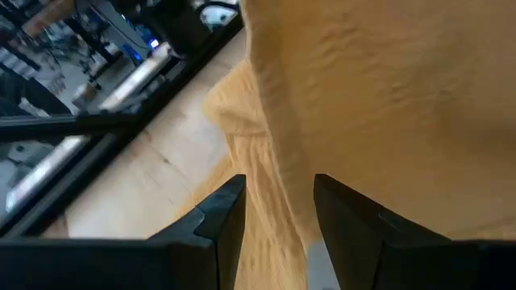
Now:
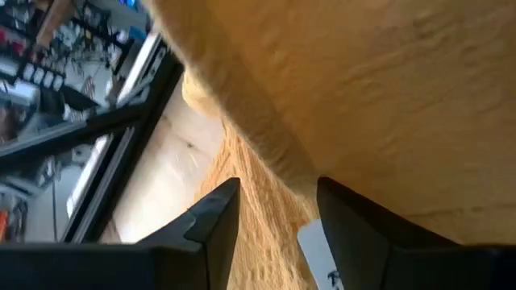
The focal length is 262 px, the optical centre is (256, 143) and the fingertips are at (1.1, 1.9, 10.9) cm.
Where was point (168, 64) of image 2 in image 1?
[165, 89]
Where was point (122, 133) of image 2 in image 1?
[100, 136]
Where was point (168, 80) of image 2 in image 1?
[159, 102]
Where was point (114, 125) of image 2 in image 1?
[95, 127]
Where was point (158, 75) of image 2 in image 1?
[153, 96]
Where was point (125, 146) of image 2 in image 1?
[101, 148]
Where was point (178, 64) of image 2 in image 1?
[173, 91]
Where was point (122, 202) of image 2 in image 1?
[81, 201]
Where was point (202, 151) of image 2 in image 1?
[176, 168]
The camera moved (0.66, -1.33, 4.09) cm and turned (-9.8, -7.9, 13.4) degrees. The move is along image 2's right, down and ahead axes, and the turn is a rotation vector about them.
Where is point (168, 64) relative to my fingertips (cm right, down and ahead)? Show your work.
In image 1: (165, 89)
Lens distortion: small
Without the rotation = (165, 89) rotated by (9.8, 7.9, -13.4) degrees = (185, 63)
Parallax in x = 185 - 168 = 17 px
Pixels from centre = 185 - 256 = -71 px
Depth = (focal length · move right - pixels from centre · move ahead) / parallax = (262 · 0.66 - (-71) · 4.09) / 17 = (172.92 - (-290.39)) / 17 = 463.31 / 17 = 27.3 cm
Right of the camera = (x - centre x) · depth / focal length = (168 - 256) · 27.3 / 262 = -9.2 cm
Down from the camera = (y - centre y) · depth / focal length = (64 - 143) · 27.3 / 262 = -8.2 cm
Offset = (right, down, depth) - fingertips = (-9.2, -8.2, 27.3) - (1.1, 1.9, 10.9) = (-10.3, -10.1, 16.4) cm
Would closing now pinch that exact spot? no
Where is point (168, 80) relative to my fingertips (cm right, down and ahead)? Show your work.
In image 1: (159, 102)
Lens distortion: small, but the parallax is too slight for a reliable depth
Estimated depth ≈ 28.5 cm
Right of the camera = (x - centre x) · depth / focal length = (168 - 256) · 28.5 / 262 = -9.6 cm
Down from the camera = (y - centre y) · depth / focal length = (80 - 143) · 28.5 / 262 = -6.9 cm
Offset = (right, down, depth) - fingertips = (-9.6, -6.9, 28.5) - (1.1, 1.9, 10.9) = (-10.7, -8.8, 17.6) cm
Would closing now pinch that exact spot? no
